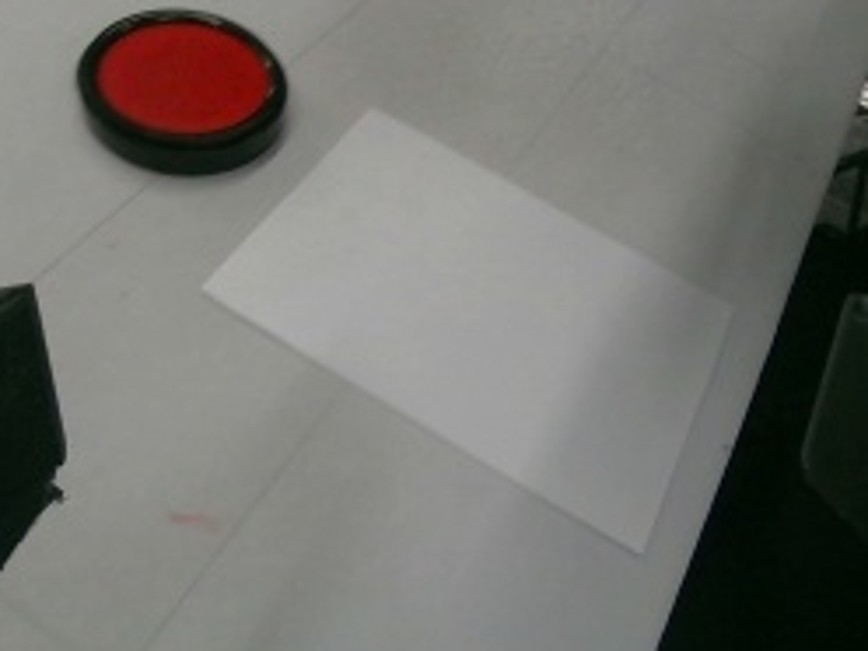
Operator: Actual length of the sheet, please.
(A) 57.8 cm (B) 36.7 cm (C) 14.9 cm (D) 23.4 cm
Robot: C
